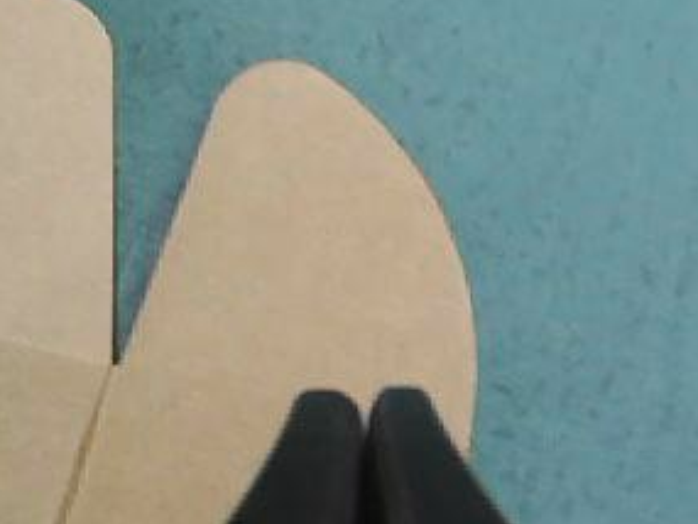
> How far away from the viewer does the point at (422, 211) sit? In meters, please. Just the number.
0.346
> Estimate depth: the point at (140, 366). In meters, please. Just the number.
0.338
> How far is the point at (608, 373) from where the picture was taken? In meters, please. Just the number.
0.345
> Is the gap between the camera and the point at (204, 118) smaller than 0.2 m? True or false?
False
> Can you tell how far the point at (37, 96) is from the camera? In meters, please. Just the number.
0.342
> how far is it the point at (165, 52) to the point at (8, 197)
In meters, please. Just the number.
0.060
